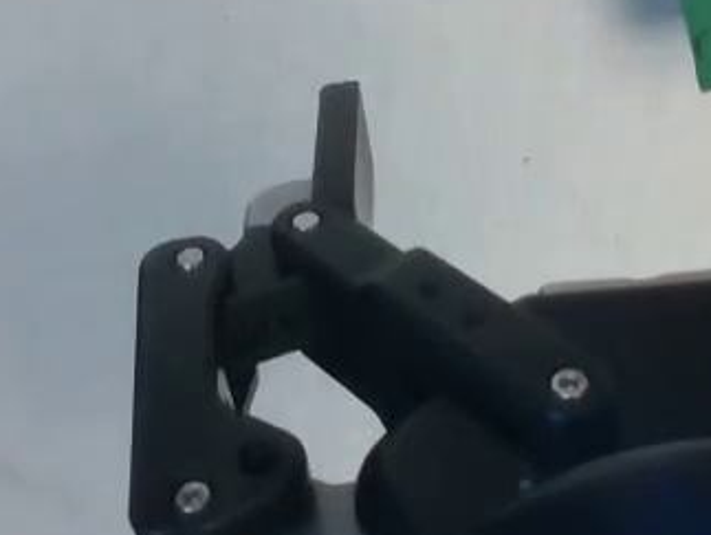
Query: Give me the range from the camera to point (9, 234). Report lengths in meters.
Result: roughly 0.536 m
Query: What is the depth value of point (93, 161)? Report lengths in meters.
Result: roughly 0.510 m
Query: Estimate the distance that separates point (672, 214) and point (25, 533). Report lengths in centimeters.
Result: roughly 35.2 cm
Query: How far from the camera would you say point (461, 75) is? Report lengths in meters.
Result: roughly 0.475 m
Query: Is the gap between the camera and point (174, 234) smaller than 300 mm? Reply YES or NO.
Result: NO
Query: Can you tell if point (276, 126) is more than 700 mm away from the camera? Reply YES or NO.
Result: NO
